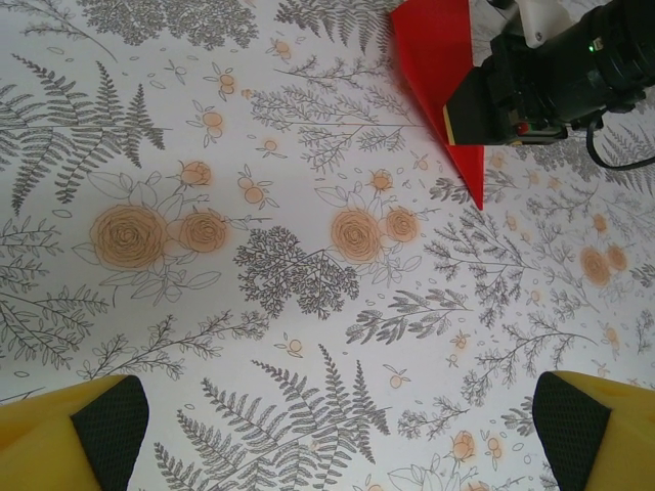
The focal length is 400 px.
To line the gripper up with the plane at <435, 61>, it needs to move 9.2 centimetres to the right.
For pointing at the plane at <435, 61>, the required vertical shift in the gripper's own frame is up.
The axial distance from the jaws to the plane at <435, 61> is 32.8 centimetres.
